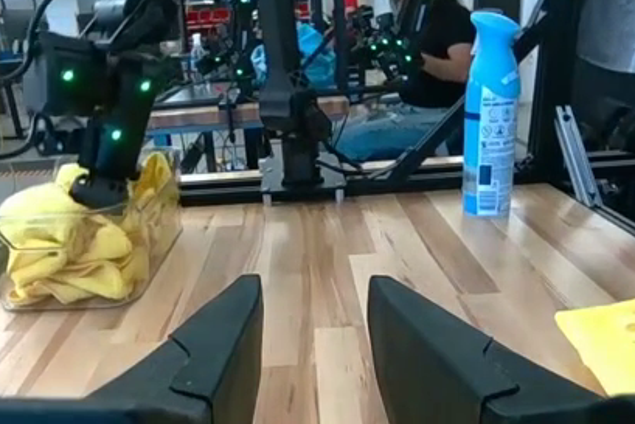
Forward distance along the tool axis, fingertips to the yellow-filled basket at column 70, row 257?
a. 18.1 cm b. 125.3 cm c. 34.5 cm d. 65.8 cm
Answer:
c. 34.5 cm
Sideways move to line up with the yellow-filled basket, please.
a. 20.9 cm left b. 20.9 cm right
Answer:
a. 20.9 cm left
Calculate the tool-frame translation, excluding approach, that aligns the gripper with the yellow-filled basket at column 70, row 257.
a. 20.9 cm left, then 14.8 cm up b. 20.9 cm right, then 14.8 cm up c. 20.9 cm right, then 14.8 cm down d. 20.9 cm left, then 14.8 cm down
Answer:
d. 20.9 cm left, then 14.8 cm down
